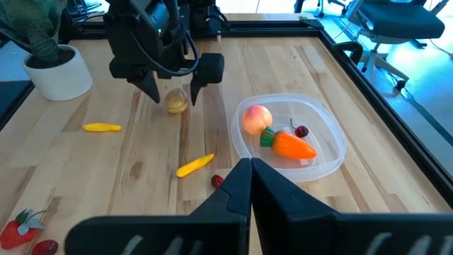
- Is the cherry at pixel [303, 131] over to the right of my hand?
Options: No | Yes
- Yes
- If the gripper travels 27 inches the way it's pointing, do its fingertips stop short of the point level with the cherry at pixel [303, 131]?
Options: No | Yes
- No
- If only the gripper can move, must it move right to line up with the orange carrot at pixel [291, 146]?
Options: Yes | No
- Yes
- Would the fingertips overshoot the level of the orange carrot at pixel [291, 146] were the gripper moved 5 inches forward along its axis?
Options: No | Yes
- No
